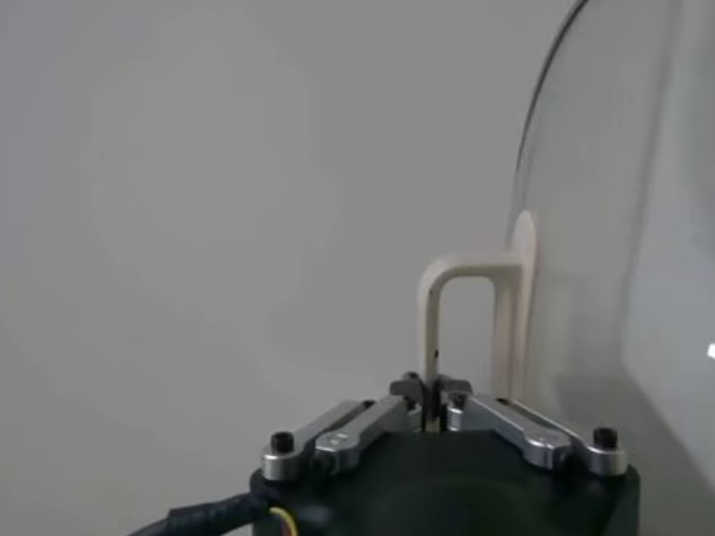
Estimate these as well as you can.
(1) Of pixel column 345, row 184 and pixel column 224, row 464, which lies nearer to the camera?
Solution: pixel column 345, row 184
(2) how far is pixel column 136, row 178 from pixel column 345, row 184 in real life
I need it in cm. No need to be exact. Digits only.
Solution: 28
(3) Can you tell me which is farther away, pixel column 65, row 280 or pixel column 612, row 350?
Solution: pixel column 65, row 280
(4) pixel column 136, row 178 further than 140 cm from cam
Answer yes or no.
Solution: no
